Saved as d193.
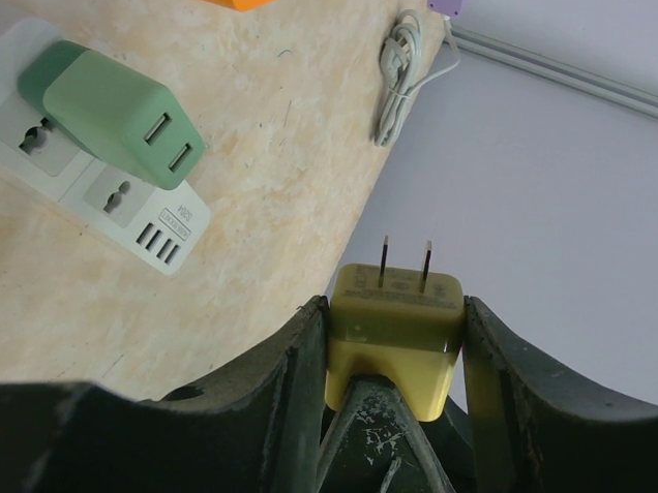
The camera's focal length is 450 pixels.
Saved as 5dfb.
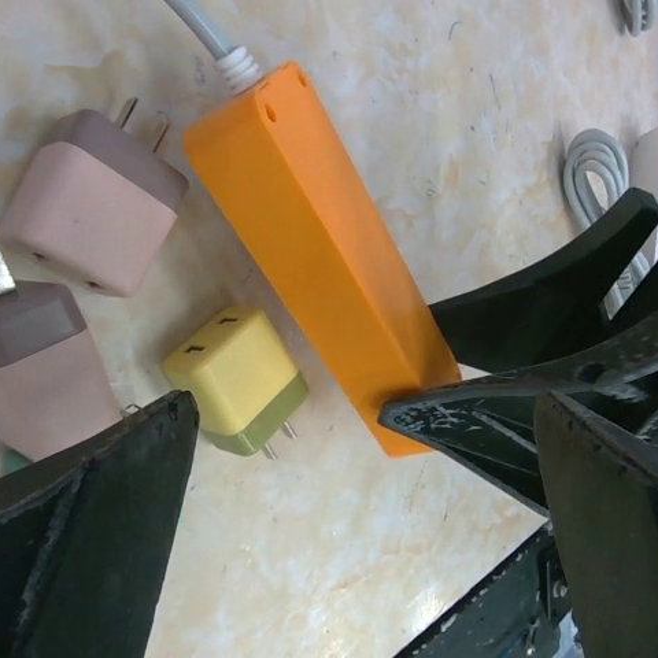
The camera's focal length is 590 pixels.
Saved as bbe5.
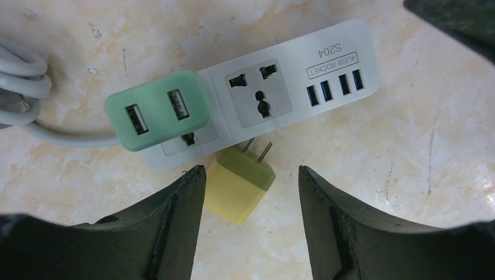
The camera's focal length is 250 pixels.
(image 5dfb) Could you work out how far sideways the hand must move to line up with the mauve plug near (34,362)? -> left by 85 mm
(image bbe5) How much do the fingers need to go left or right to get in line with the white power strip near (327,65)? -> right by 46 mm
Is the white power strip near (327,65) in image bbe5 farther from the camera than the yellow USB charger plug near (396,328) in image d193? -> yes
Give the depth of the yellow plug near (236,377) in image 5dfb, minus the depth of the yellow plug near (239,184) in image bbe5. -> 52 mm
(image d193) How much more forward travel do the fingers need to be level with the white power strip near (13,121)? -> 48 mm
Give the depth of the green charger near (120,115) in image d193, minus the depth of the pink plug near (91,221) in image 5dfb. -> -34 mm
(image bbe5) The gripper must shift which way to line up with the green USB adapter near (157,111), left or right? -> left
